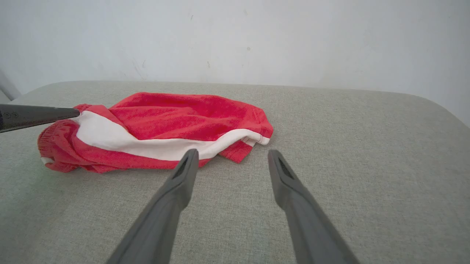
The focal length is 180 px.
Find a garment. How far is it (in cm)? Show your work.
Location: (139, 134)
Edge pixels: (39, 137), (269, 123)
Apparent span = √((269 - 39)² + (137 - 123)²) = 230 px
Real span ≈ 29.2 cm
Distance = focal length · real span / apparent span = 180 · 29.2 / 230 = 22.9 cm
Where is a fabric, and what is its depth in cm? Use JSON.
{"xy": [372, 146], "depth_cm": 24.6}
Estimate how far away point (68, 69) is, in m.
0.68
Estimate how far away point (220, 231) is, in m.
0.17
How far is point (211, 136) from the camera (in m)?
0.23
